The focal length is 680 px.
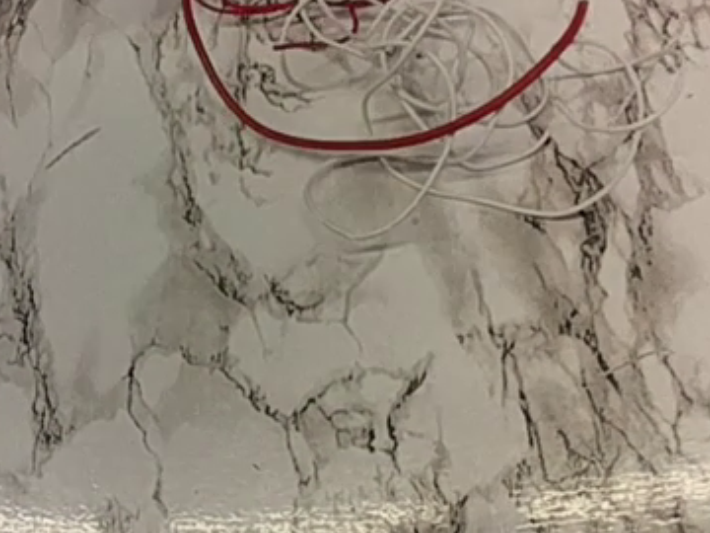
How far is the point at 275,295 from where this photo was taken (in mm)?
223

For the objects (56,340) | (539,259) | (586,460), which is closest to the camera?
(586,460)

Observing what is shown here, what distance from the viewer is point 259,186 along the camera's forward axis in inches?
9.34

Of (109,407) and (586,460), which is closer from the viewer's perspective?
(586,460)

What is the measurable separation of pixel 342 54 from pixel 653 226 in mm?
128

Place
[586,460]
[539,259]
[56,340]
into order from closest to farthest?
1. [586,460]
2. [539,259]
3. [56,340]

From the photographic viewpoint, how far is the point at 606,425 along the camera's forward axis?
0.190 m

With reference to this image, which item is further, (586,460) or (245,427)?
(245,427)

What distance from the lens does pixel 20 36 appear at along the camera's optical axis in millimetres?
291

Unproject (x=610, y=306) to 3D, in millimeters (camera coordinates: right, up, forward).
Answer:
(79, -12, 201)

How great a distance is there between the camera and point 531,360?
0.201m

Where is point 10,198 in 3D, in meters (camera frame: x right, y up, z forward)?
(-0.143, 0.029, 0.259)

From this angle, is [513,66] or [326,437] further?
[513,66]

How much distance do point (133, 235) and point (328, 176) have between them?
0.247 ft

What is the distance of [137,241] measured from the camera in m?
0.239

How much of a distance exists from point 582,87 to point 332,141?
0.091m

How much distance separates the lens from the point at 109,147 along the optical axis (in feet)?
0.841

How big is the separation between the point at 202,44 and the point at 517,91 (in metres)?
0.127

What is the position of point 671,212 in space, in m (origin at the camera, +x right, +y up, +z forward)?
(0.104, 0.017, 0.207)

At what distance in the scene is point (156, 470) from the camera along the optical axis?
0.210 metres

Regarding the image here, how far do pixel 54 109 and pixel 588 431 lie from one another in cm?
24.4

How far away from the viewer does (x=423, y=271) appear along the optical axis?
21.6cm

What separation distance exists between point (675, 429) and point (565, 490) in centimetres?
3.8
